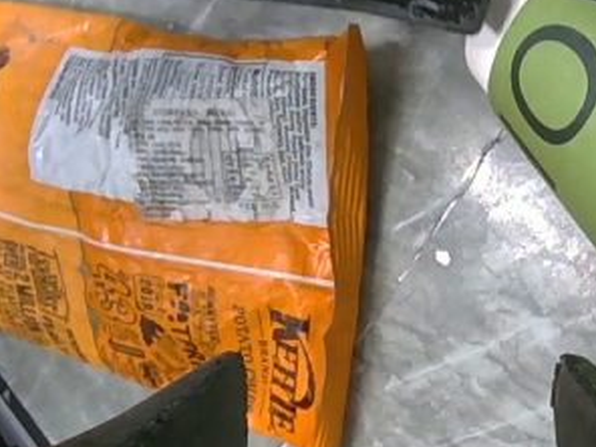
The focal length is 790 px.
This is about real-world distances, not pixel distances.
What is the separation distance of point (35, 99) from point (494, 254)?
218mm

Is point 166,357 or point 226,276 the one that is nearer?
point 226,276

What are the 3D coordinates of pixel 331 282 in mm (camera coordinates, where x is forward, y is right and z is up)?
(303, 13, -23)

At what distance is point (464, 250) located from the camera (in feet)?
0.919

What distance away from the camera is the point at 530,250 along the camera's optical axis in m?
0.263

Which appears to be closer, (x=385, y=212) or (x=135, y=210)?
(x=385, y=212)

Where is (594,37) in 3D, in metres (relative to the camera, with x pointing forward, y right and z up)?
(0.173, 0.067, 0.042)

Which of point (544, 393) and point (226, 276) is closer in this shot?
point (544, 393)

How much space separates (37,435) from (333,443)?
0.229 metres

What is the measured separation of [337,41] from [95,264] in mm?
153

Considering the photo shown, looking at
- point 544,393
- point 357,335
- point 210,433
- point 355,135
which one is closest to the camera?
point 210,433

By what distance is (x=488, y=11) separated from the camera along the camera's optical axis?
0.198 meters

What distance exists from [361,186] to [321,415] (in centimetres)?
9.2

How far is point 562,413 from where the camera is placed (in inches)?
5.21

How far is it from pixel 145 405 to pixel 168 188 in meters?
0.219

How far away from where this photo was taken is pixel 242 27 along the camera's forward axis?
0.337 metres

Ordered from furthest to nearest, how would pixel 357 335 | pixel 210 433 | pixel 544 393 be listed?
pixel 357 335, pixel 544 393, pixel 210 433

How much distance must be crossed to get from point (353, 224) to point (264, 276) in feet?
0.144

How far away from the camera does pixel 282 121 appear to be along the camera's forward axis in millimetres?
293

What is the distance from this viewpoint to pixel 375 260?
306 millimetres

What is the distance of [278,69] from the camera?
0.288 metres

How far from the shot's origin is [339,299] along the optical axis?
0.982 feet

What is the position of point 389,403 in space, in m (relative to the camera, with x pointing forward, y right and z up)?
(0.308, 0.036, -0.071)
